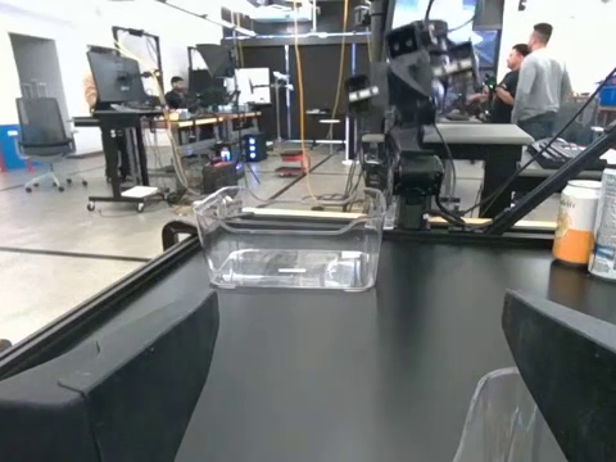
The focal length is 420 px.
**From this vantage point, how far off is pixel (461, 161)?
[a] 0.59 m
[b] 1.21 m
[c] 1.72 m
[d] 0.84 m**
b

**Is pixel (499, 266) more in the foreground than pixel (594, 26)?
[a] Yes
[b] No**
a

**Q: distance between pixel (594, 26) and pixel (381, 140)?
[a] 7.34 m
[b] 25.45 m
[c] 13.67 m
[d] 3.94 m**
d

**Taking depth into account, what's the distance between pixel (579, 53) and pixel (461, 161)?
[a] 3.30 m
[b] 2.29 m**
a

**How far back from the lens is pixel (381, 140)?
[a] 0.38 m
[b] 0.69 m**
b

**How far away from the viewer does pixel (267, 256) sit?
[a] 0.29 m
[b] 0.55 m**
b

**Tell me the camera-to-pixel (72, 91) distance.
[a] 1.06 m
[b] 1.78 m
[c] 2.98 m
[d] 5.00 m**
d

